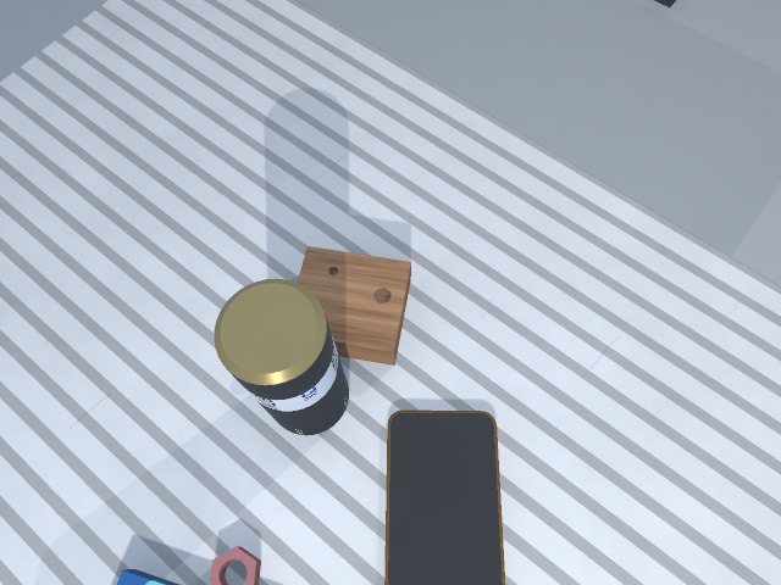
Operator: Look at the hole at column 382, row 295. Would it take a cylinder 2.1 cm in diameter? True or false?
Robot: false
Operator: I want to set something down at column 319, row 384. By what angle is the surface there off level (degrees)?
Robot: 90
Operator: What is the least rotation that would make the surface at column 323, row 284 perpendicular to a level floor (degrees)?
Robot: 90
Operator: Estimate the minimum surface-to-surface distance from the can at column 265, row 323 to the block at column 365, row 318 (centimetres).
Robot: 0.4
